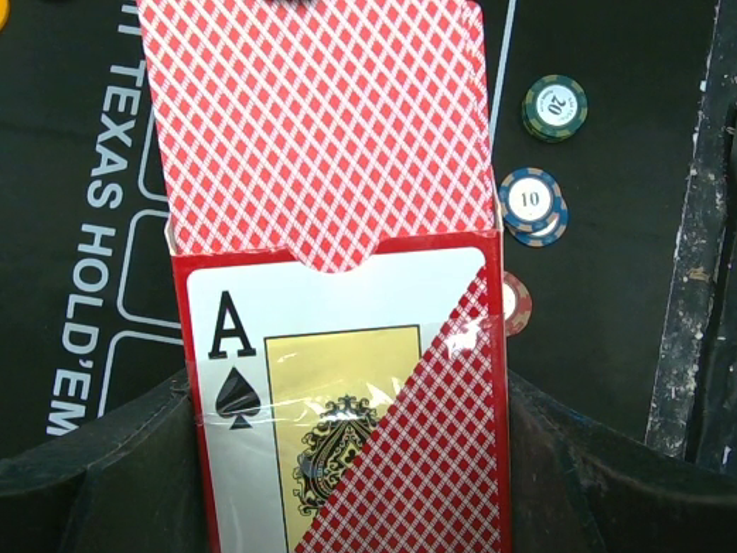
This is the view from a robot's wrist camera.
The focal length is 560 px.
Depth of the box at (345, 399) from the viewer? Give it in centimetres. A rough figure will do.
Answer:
11 cm
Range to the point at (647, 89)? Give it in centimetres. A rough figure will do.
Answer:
37 cm
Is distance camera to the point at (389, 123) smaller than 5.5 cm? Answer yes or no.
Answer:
no
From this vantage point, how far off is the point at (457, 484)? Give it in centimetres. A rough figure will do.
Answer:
7 cm
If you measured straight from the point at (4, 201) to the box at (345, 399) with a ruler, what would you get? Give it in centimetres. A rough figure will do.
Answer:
35 cm
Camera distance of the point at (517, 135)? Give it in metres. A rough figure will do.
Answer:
0.36 m
